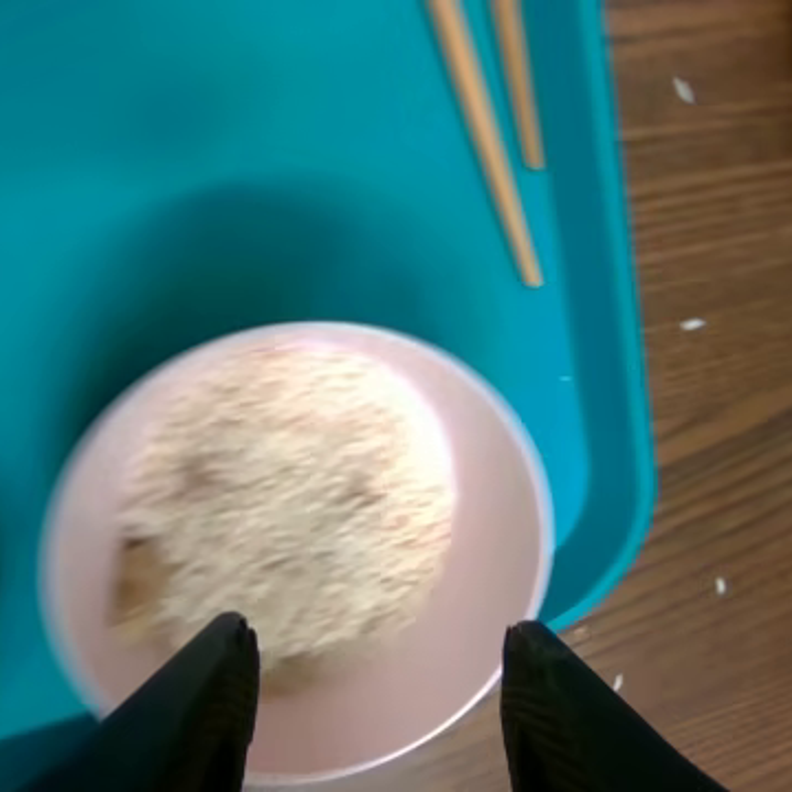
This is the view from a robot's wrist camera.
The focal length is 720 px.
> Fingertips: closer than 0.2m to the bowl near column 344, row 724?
Yes.
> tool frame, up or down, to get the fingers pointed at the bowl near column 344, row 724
Down.
